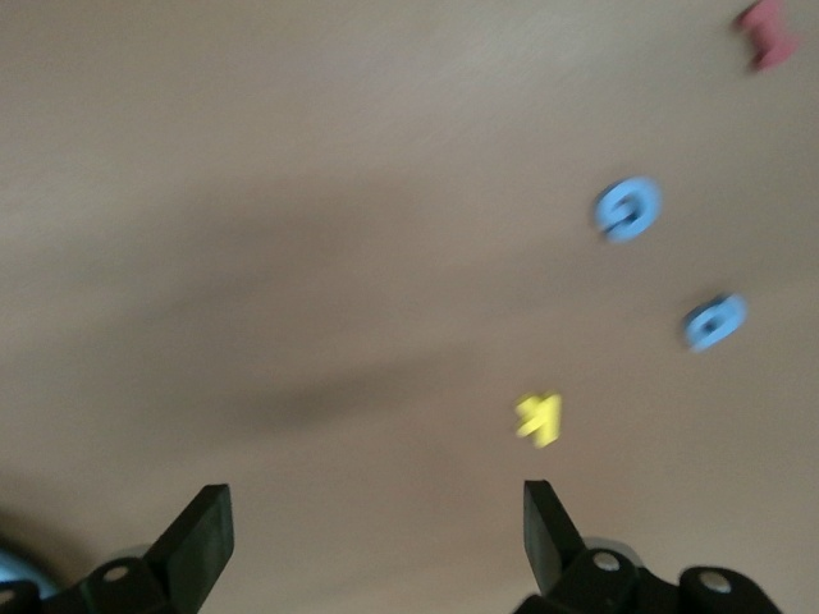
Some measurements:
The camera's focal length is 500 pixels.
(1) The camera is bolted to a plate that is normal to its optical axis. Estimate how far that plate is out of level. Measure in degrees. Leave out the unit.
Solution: 19
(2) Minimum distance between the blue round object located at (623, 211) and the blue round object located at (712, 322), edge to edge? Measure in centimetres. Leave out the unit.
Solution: 7
